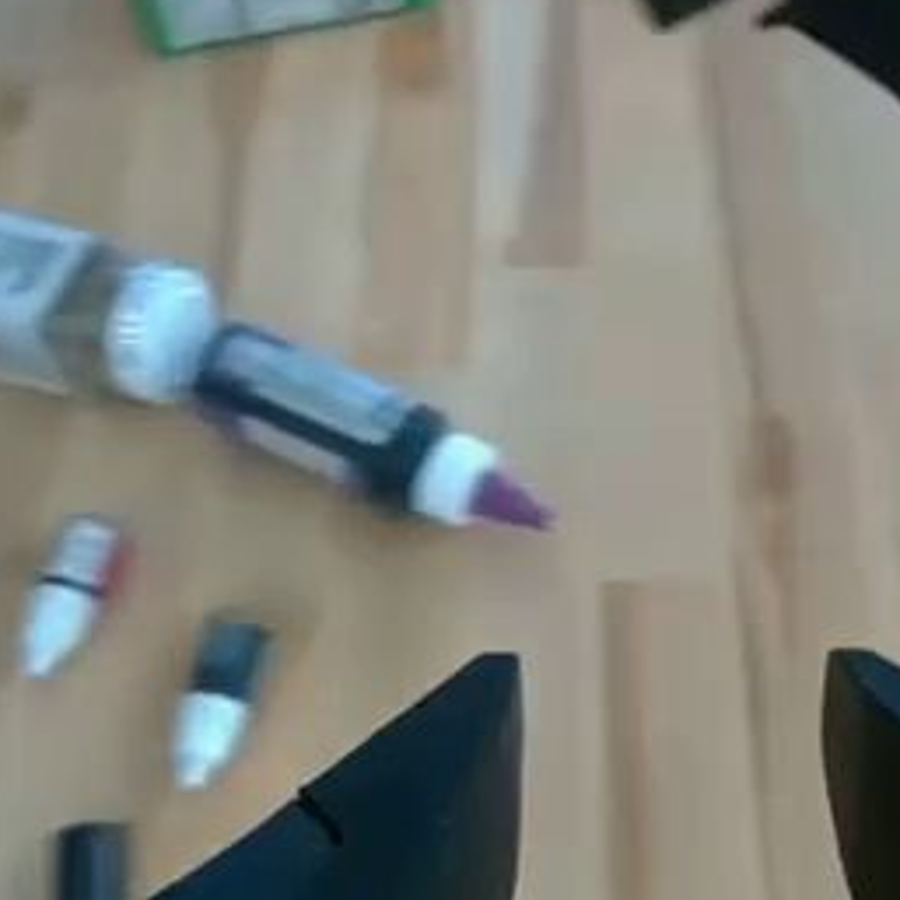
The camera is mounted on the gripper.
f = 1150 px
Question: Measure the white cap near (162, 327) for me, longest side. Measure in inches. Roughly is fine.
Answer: roughly 2 inches

